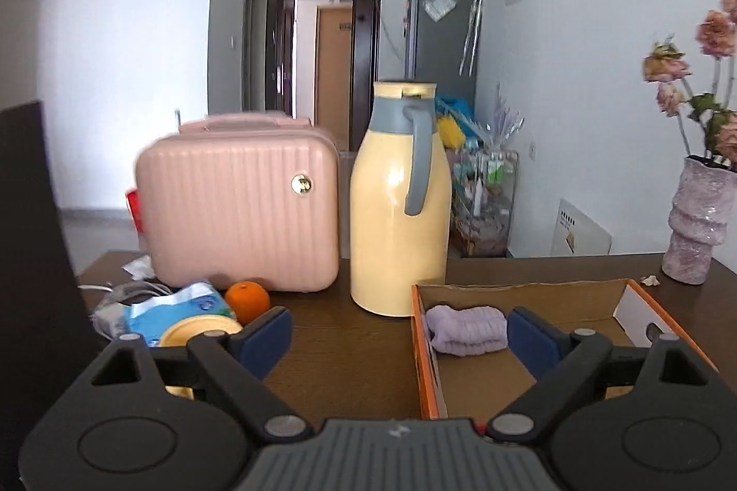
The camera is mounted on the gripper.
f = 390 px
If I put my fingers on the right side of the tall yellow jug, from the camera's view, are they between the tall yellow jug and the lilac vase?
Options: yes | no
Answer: yes
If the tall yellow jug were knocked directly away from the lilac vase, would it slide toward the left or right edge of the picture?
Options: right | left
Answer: left
